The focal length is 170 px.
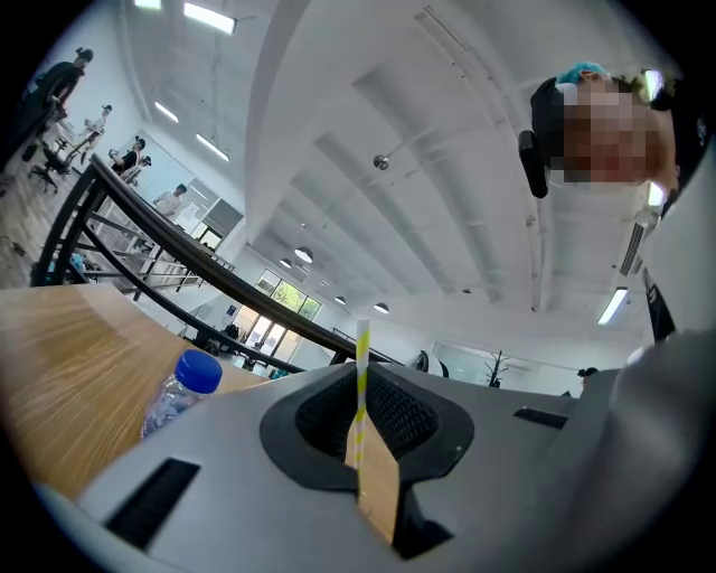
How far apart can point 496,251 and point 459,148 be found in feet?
7.246

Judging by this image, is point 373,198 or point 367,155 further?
point 373,198

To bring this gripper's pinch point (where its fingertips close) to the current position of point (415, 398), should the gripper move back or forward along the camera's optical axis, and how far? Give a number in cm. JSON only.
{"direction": "back", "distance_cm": 4.5}

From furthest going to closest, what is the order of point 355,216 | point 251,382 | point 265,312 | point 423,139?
point 355,216
point 423,139
point 265,312
point 251,382

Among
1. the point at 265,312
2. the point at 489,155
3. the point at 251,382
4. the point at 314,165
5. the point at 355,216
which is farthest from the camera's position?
the point at 355,216

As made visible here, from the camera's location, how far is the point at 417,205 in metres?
3.035

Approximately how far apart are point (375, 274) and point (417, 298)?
175.3cm

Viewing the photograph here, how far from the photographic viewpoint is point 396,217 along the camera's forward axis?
359.9cm

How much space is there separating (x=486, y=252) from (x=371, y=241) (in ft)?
9.381

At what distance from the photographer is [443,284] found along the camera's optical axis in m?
4.833

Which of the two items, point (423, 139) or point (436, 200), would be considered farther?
point (436, 200)

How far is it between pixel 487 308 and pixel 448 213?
11.497ft

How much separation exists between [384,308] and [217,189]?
20.609 feet

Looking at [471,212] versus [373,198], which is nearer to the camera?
[471,212]

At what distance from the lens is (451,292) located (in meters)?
4.897

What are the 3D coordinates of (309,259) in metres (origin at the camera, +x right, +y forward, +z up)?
(-1.256, 4.140, 0.650)

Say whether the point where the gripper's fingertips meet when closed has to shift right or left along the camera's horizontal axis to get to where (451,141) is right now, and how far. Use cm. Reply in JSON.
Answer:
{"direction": "right", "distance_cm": 128.5}

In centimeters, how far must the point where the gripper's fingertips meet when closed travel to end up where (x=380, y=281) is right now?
609.9

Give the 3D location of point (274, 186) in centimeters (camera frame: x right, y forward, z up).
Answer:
(-173.0, 296.6, 202.3)

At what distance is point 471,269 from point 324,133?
171.66 inches

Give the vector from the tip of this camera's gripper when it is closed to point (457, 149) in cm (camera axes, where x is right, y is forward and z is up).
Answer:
(138.4, 170.7, 198.3)

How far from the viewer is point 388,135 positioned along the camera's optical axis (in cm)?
211.0

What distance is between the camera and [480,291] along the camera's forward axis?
4.139 meters

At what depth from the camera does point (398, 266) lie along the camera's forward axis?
5.067 metres

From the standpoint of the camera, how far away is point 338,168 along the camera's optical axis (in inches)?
119.43

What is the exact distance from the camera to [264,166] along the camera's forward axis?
1.971m

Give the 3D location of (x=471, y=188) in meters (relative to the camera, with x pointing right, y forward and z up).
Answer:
(1.810, 2.208, 1.553)
